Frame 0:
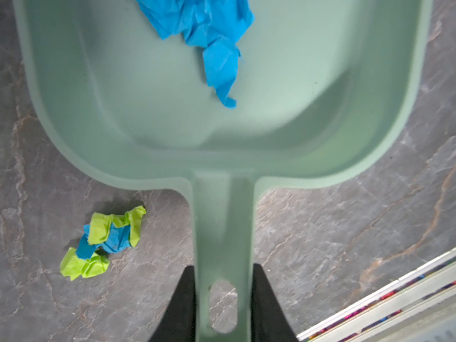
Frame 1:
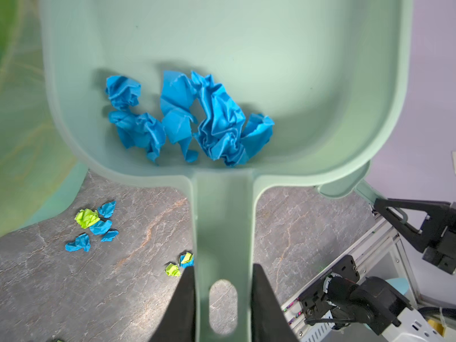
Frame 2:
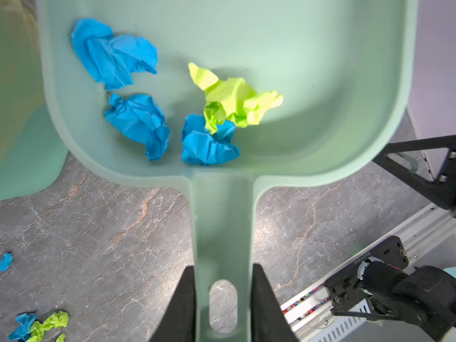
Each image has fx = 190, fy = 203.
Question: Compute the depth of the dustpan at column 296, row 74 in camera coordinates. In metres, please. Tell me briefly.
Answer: 0.100 m from the camera.

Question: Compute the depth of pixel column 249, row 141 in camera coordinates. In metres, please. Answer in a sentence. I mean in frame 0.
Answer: The camera is 0.106 m from pixel column 249, row 141.

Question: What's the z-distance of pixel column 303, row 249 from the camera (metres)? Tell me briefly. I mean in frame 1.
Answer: Estimated at 0.498 m.

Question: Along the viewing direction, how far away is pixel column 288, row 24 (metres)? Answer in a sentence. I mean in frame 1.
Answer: It's roughly 0.099 m from the lens.

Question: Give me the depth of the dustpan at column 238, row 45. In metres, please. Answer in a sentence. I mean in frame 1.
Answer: It's roughly 0.101 m from the lens.

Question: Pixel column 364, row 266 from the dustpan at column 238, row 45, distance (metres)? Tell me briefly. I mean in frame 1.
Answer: 0.683 m or so.

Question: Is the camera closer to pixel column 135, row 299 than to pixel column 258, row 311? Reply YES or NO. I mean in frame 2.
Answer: NO.

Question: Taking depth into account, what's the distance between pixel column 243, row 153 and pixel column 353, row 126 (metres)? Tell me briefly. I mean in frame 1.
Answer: About 0.054 m apart.

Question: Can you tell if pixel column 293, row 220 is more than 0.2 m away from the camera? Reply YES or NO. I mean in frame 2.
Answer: YES.

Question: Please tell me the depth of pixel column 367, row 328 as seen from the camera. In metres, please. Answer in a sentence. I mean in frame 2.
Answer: I'd say 0.430 m.

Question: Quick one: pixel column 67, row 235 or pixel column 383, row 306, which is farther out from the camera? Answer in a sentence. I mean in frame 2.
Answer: That would be pixel column 383, row 306.

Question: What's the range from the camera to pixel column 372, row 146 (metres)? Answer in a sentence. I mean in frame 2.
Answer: I'd say 0.076 m.

